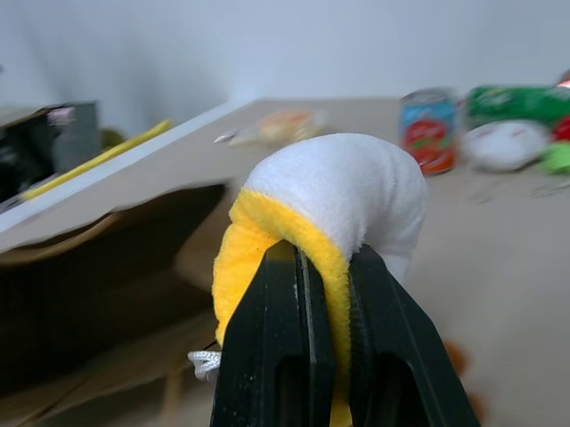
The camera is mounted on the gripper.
<question>Nearer to camera: the spot at pixel <369, 197>, or the spot at pixel <280, 312>?</question>
<answer>The spot at pixel <280, 312></answer>
<question>Along the viewing direction, how far away is the spot at pixel <326, 289>?</question>
<answer>69 mm</answer>
<question>what depth is the spot at pixel <69, 195> at</question>
<answer>669 mm</answer>
<question>Is the spot at pixel <226, 281> more than 60 mm from where the picture was taken? Return a boolean.</question>
<answer>True</answer>
<question>Camera-to-spot at pixel <386, 205> range?</question>
<answer>103 mm</answer>
